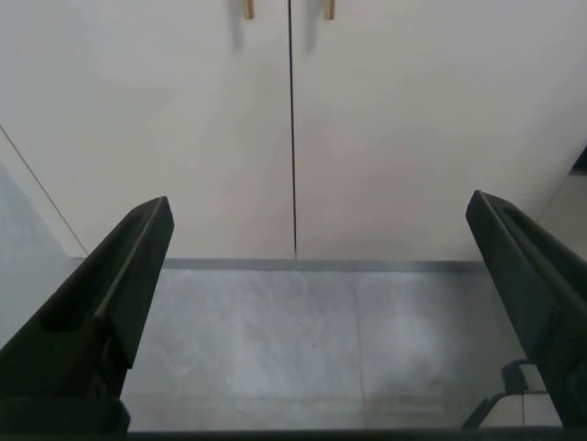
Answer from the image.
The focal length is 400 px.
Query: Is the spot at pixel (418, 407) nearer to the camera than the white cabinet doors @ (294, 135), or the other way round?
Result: The white cabinet doors @ (294, 135), it seems.
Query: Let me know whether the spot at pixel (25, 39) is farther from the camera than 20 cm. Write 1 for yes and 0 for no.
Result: 1
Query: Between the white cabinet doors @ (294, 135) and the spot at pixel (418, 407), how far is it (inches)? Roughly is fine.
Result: Estimated: 22 in.
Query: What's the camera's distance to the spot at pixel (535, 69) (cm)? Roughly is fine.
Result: It's roughly 48 cm from the lens.
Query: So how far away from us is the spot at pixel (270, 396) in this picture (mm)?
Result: Depth: 754 mm.
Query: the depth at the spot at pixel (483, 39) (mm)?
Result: About 459 mm from the camera.
